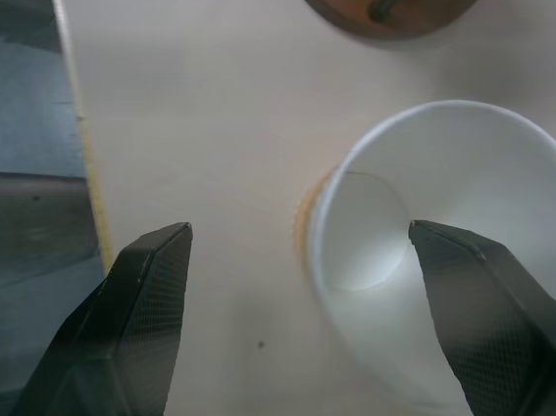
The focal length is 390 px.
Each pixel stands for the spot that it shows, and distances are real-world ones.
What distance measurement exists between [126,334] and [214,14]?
155 millimetres

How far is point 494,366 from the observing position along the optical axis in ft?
0.228

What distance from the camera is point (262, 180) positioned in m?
0.175

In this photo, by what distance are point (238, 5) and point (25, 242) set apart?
23.4 cm

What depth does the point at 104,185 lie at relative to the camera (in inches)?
6.42

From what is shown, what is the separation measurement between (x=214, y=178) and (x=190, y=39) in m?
0.063

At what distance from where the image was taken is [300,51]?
178 millimetres

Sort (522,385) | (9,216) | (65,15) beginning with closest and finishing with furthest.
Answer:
1. (522,385)
2. (65,15)
3. (9,216)

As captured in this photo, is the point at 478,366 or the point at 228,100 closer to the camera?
the point at 478,366

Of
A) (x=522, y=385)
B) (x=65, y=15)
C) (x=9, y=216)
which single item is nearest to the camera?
(x=522, y=385)

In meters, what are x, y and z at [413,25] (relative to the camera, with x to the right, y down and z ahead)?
(0.063, -0.085, 0.180)

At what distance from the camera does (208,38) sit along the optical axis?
0.171 meters

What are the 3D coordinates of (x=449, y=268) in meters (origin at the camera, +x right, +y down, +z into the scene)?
(0.036, 0.013, 0.083)

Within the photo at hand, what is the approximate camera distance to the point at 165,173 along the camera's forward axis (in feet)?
0.550

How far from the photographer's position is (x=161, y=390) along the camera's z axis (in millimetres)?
74

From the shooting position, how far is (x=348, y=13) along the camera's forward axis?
174mm

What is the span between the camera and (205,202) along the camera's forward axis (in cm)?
17.1

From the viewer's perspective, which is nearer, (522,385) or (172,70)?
(522,385)

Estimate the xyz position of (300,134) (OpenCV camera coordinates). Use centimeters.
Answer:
(1.0, -3.4, 17.8)

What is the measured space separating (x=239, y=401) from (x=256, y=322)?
3.4 centimetres

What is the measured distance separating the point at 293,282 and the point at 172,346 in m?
0.098

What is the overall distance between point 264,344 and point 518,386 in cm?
12.0

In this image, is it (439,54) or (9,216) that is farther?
(9,216)
